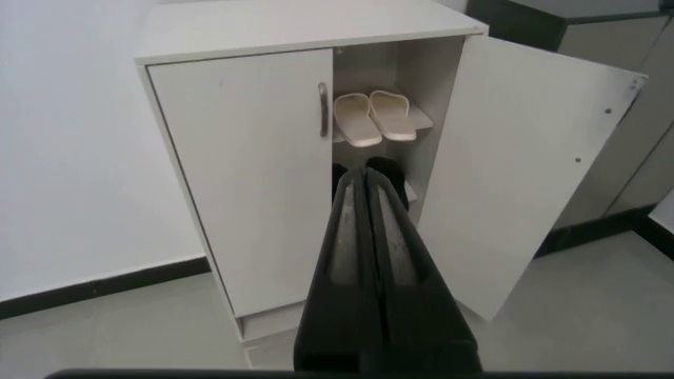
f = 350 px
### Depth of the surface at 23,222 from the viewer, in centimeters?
87.8 cm

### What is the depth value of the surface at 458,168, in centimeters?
73.9 cm

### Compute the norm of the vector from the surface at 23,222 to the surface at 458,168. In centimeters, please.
108.8 cm

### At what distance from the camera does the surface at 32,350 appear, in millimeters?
981 mm

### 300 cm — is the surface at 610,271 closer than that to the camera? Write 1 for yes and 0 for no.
1

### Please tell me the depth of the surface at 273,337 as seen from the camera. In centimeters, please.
103.2 cm

